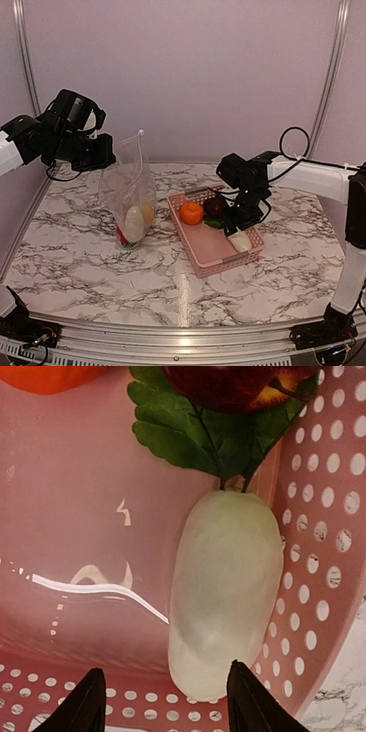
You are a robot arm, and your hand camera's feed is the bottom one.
### The pale vegetable at x=225, y=595: offset from the fingertips, in the hand frame?
A. right 2.7 centimeters, up 2.2 centimeters, forward 2.6 centimeters
B. left 2.7 centimeters, down 2.2 centimeters, forward 2.6 centimeters
C. left 2.7 centimeters, up 2.2 centimeters, forward 2.6 centimeters
D. right 2.7 centimeters, down 2.2 centimeters, forward 2.6 centimeters
A

